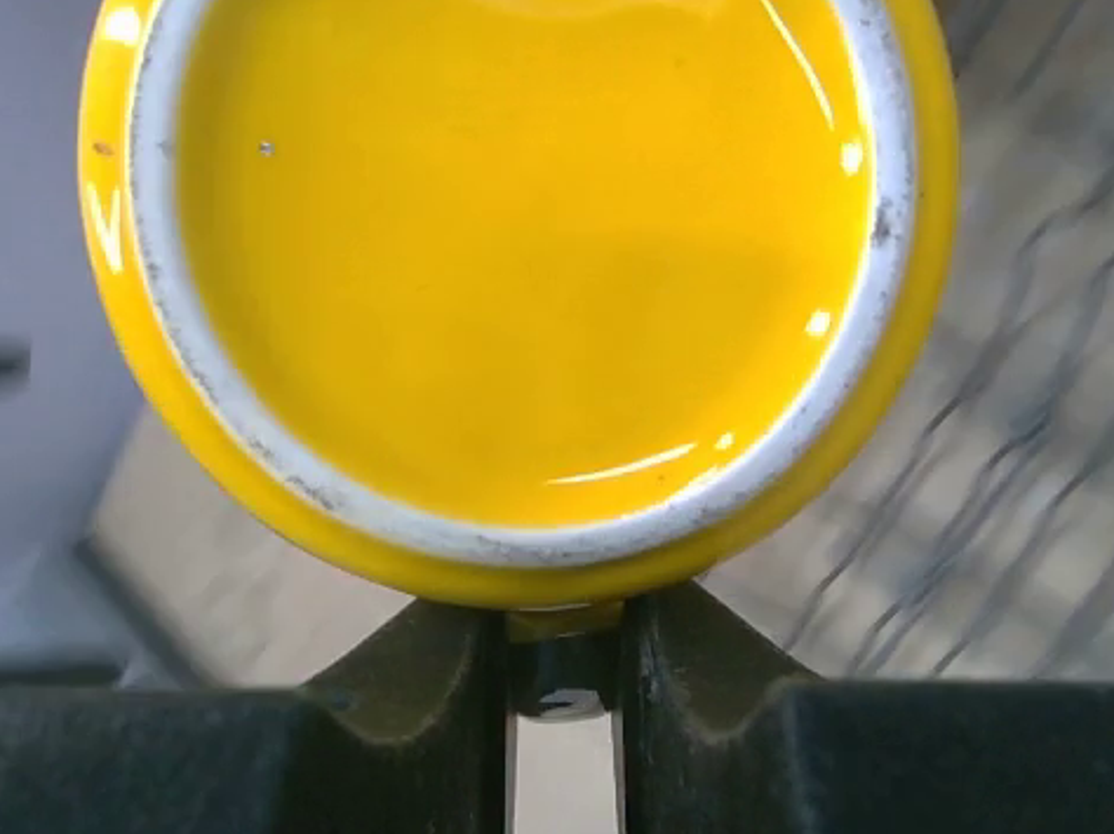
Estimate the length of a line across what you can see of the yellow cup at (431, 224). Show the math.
True size ≈ 8.4 cm
Endpoints: (88, 224), (950, 224)
Size in pixels = 950 - 88 = 862 px
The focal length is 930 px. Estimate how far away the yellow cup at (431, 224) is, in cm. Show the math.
Depth = focal length * true size / size in pixels = 930 * 8.4 / 862 = 9.1 cm
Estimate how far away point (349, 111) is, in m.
0.092
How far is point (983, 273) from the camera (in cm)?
40.9
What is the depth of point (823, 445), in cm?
9.3
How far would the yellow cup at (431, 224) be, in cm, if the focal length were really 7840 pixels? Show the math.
Depth = focal length * true size / size in pixels = 7840 * 8.4 / 862 = 76.4 cm
